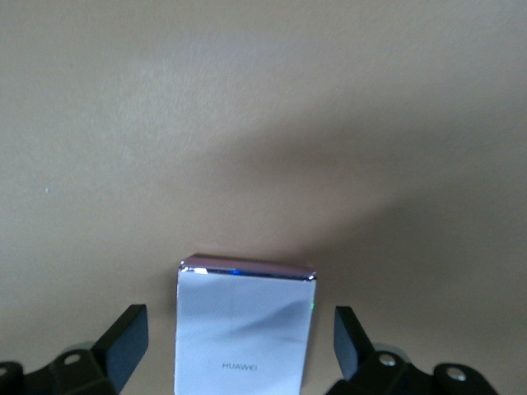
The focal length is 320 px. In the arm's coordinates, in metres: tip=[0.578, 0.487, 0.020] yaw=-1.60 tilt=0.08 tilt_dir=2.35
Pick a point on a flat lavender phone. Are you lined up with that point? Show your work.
Flat lavender phone: at (244, 330)
Spot straight below the gripper: (245, 309)
Gap right in the picture: about -0.002 m
Gap up in the picture: about -0.013 m
Picture right, in the arm's axes = (cos(yaw), sin(yaw)) = (cos(-1.60), sin(-1.60)) = (-0.029, -1.000)
Picture up, in the arm's axes = (-sin(yaw), cos(yaw)) = (1.000, -0.029)
Move = gap right * picture right + gap up * picture up = -0.002 * (-0.029, -1.000) + (-0.013) * (1.000, -0.029) = (-0.013, 0.002) m
New position = tip + move = (0.578, 0.487) + (-0.013, 0.002) = (0.565, 0.489) m
Distance to move = sqrt((-0.013)^2 + 0.002^2) = 0.013 m
Lined up (within 0.02 m)? 0.013 < 0.02, so yes
